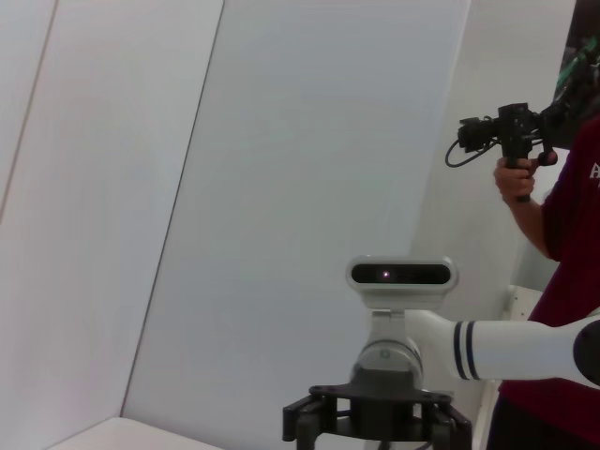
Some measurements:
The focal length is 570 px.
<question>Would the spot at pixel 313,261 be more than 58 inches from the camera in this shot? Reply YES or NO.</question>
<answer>NO.</answer>
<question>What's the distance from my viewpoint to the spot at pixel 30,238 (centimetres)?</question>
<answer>59.6 centimetres.</answer>
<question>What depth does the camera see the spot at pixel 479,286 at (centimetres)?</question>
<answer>191.1 centimetres.</answer>
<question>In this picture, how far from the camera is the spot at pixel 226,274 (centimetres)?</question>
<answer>91.5 centimetres.</answer>
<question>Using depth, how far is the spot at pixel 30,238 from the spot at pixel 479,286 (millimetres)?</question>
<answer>1599 millimetres.</answer>
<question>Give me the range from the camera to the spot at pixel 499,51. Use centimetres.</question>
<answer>196.8 centimetres.</answer>
